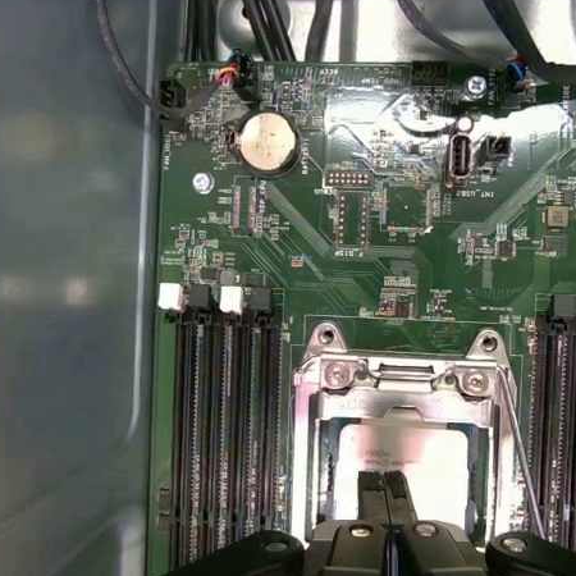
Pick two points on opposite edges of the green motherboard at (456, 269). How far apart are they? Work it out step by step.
Real span ≈ 15.2 cm
Endpoints: (455, 514), (457, 66)
Apparent span = sqrt((457 - 455)^2 + (514 - 66)^2) = 448 px
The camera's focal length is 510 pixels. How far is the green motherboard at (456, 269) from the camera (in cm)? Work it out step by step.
Depth = focal length * real span / apparent span = 510 * 15.2 / 448 = 17.3 cm
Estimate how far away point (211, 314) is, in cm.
17.0
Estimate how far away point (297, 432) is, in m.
0.18
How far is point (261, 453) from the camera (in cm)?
17.8
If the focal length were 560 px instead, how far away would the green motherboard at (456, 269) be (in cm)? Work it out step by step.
Depth = focal length * real span / apparent span = 560 * 15.2 / 448 = 19.0 cm
